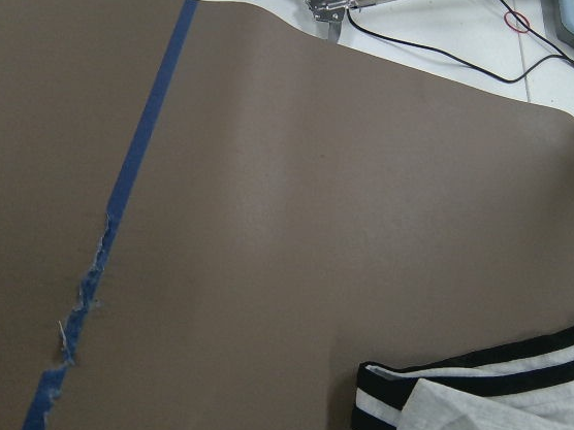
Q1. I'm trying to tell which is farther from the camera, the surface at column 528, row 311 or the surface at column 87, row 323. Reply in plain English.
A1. The surface at column 528, row 311 is more distant.

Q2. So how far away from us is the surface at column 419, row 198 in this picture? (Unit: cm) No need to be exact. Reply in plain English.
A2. About 35cm from the camera.

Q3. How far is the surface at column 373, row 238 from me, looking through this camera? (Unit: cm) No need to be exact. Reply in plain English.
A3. Looks like 32cm.

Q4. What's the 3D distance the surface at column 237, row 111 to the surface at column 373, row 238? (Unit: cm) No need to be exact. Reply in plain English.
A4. 13cm

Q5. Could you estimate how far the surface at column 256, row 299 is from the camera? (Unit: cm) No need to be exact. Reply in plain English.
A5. I'd say 28cm.

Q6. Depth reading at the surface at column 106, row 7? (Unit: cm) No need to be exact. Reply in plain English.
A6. Estimated at 35cm.

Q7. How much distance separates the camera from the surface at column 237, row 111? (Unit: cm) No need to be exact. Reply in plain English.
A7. The camera is 34cm from the surface at column 237, row 111.

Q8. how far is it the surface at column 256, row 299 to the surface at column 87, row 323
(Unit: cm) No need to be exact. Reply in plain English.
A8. I'd say 9cm.

